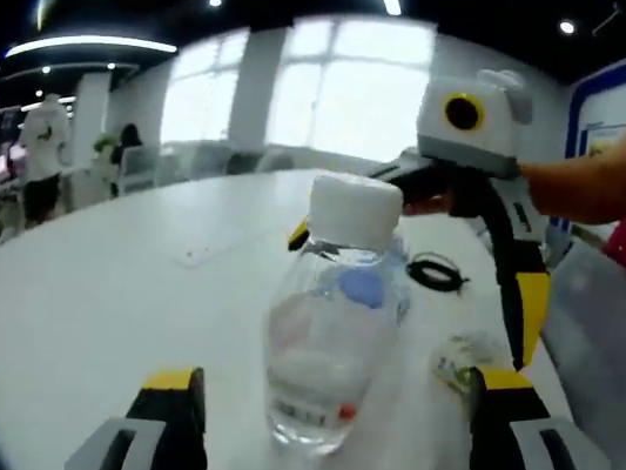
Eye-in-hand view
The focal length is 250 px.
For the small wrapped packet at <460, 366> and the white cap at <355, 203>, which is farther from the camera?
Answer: small wrapped packet
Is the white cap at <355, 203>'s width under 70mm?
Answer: Yes.
